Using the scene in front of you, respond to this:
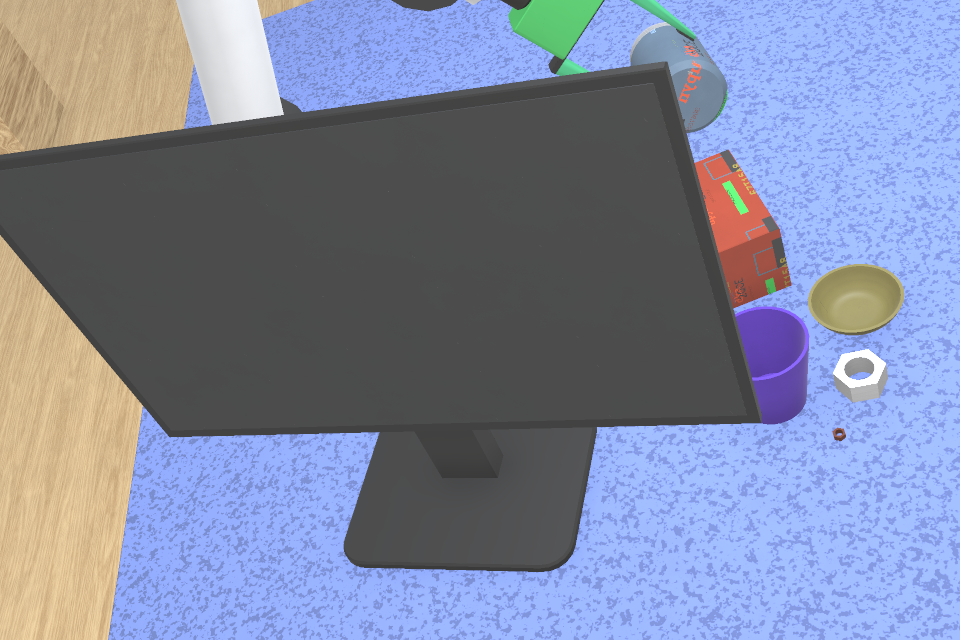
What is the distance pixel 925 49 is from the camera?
1.308 m

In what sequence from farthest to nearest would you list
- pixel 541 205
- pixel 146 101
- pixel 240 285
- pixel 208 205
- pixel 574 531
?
pixel 146 101 → pixel 574 531 → pixel 240 285 → pixel 208 205 → pixel 541 205

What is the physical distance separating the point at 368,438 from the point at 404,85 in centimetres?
59.2

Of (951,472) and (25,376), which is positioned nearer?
(951,472)

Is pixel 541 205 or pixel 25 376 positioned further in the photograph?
pixel 25 376

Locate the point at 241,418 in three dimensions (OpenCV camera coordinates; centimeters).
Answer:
(-21.5, 8.9, 108.9)

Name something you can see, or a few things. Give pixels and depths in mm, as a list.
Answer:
- monitor (408, 293): 904 mm
- cup (772, 354): 1063 mm

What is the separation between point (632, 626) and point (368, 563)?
0.823 feet

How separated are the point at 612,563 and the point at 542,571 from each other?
6.0 cm

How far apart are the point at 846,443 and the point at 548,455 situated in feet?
0.847

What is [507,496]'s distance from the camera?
1074 mm

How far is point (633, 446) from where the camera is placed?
3.536ft

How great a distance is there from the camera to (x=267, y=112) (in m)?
1.284

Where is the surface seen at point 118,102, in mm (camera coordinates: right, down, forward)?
(-1105, -665, 3692)

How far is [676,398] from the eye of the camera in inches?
36.66

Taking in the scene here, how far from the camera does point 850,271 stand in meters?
1.106

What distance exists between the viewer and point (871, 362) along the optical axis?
3.386ft

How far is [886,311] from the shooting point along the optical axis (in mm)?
1079
